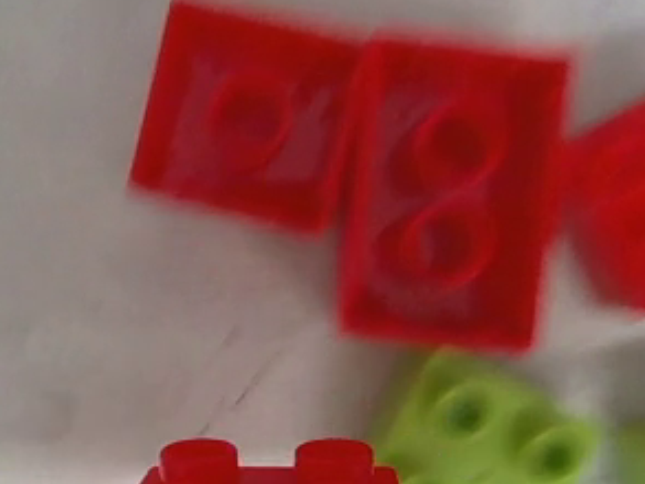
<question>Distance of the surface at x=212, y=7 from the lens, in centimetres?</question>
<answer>13.3cm</answer>
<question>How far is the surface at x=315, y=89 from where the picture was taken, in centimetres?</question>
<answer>13.7cm</answer>
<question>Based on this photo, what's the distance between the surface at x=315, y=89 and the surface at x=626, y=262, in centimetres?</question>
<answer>5.7cm</answer>
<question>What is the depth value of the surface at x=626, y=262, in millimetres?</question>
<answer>144mm</answer>
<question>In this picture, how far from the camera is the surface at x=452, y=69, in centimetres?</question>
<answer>13.9cm</answer>
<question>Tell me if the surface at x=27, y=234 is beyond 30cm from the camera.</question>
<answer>Nope</answer>
